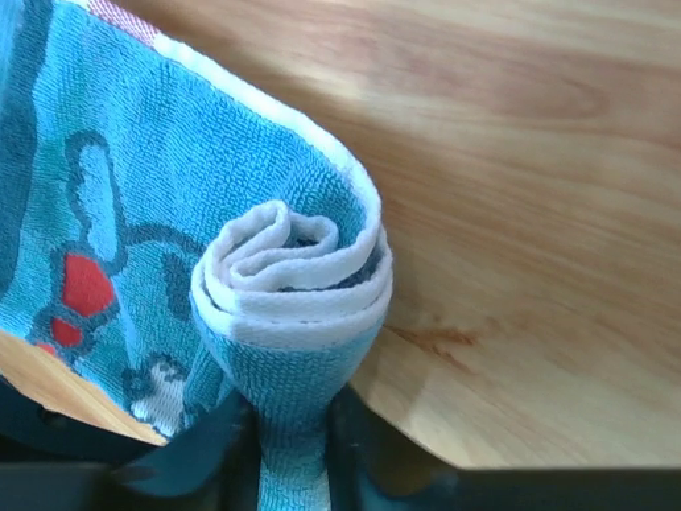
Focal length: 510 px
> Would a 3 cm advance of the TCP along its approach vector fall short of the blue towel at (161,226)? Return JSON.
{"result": true}
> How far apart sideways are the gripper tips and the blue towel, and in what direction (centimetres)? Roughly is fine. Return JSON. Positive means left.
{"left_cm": 4}
